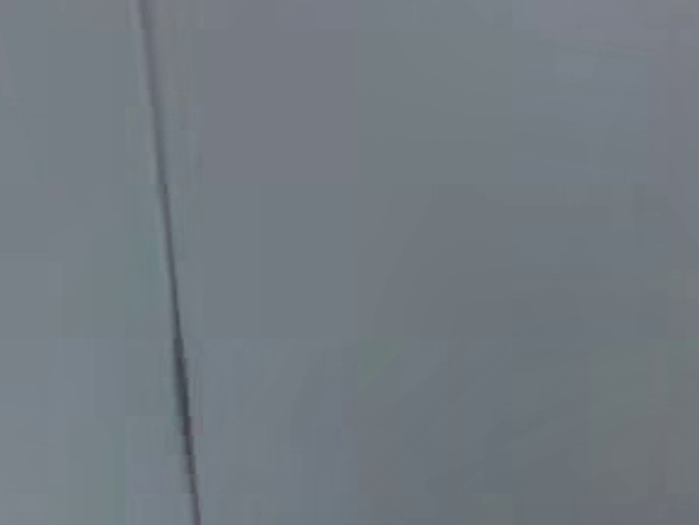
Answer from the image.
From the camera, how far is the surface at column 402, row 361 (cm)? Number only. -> 46.9
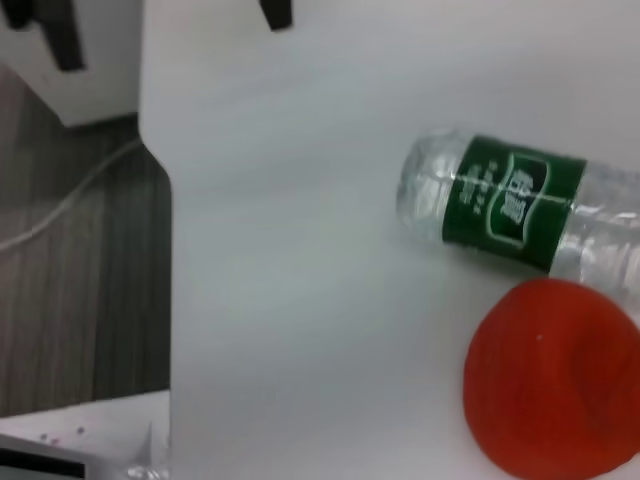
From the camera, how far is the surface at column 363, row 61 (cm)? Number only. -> 40.2
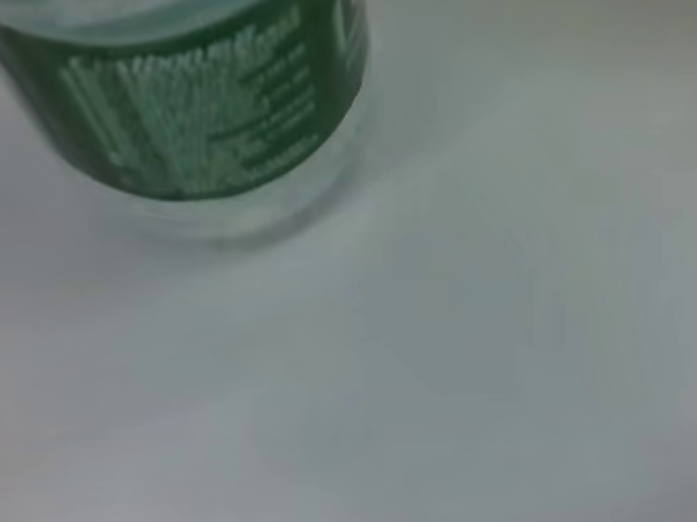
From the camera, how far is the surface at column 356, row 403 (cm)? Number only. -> 22.0
